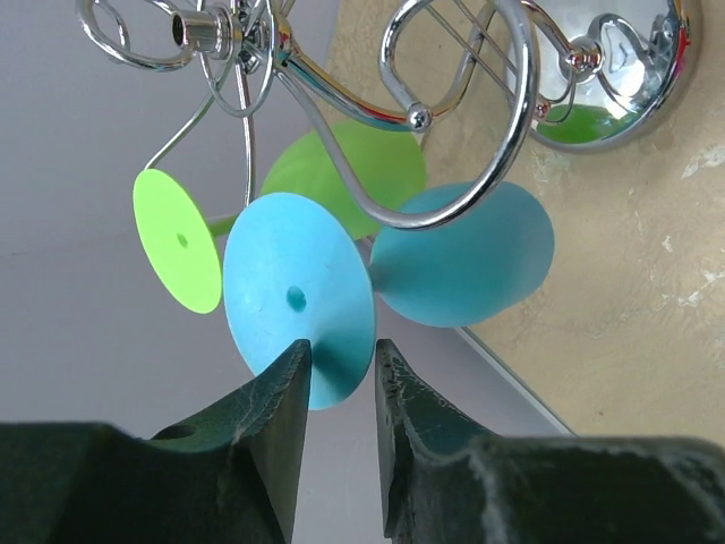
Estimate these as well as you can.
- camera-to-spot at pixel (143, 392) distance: 43.0 cm
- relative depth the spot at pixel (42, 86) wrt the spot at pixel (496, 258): 21.3 cm
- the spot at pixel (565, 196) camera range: 40.9 cm
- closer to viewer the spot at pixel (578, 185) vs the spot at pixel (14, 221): the spot at pixel (578, 185)
